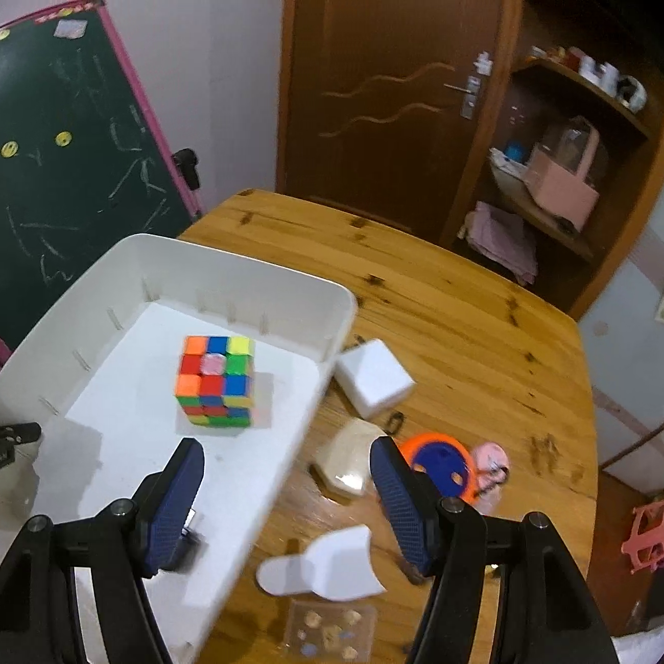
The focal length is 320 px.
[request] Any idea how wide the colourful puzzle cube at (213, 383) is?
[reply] 2.2 in.
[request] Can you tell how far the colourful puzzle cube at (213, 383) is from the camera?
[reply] 8.8 in.
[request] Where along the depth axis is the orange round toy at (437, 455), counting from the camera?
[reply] 8.6 in.
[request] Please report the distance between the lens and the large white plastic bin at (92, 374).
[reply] 11.1 in.
